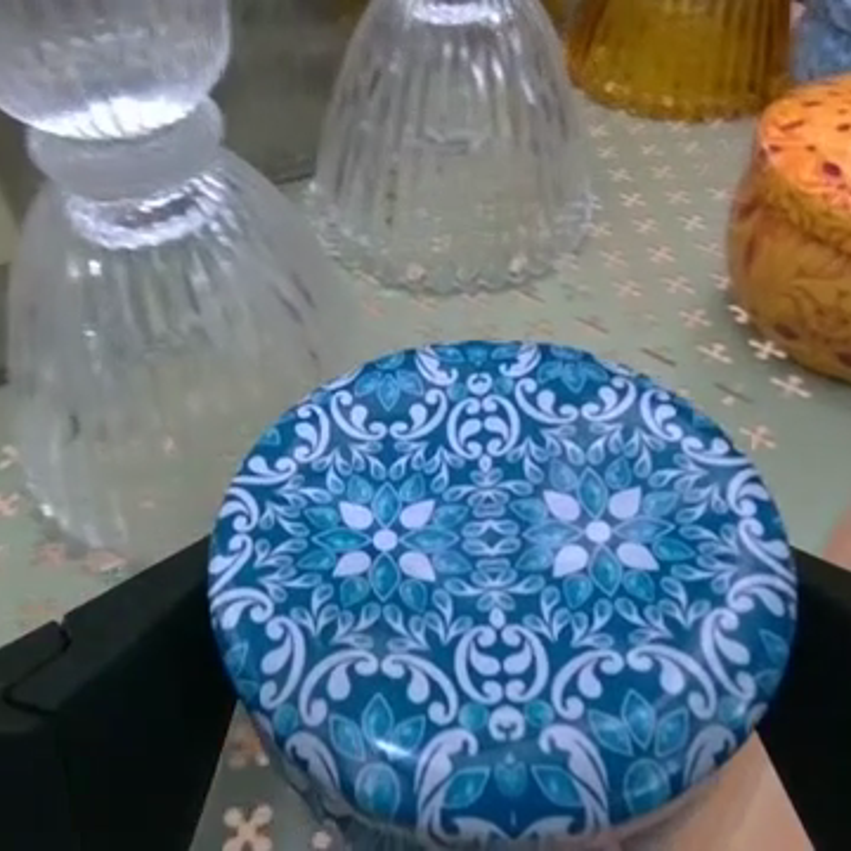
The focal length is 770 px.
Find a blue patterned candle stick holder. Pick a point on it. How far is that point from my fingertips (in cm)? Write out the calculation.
Where the fingertips would meet: at (487, 567), depth ≈ 11.0 cm
Blue patterned candle stick holder: at (499, 568), depth ≈ 7.7 cm
Ahead = object depth − fingertip depth = 7.7 − 11.0 = -3.3 cm
Right of the fingertips ≈ -0.2 cm
Down from the fingertips ≈ -0.6 cm
Straight-line distance = √(ahead² + right² + down²) = √((-3.3)² + (-0.2)² + (-0.6)²) = 3.4 cm
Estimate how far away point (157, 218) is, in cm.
10.1
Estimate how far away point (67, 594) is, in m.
0.122
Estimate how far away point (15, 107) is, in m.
0.086
